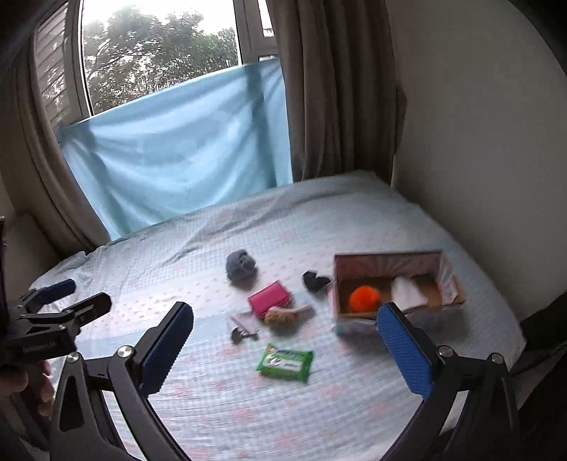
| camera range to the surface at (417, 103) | 69.3cm |
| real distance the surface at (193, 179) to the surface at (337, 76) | 87.8cm |
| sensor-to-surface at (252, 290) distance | 58.3cm |
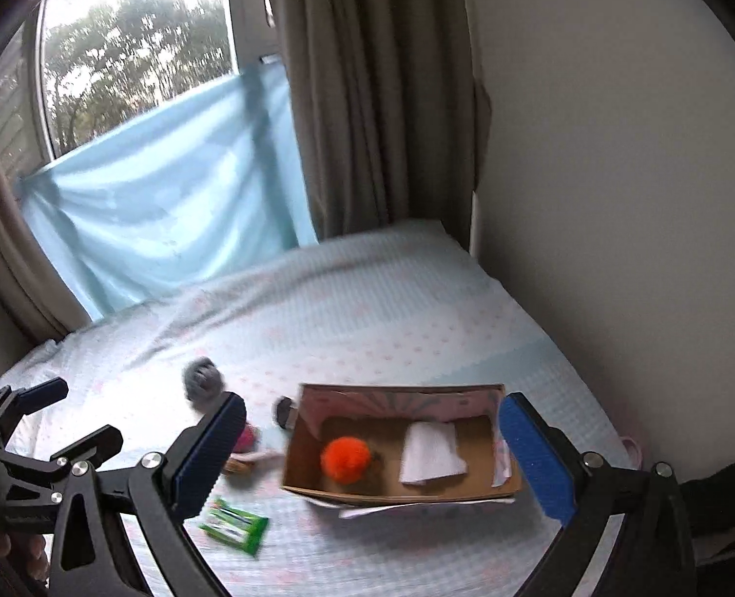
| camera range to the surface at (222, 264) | 105.8cm |
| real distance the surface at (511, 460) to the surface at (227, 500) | 45.3cm |
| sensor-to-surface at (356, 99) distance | 71.2cm |
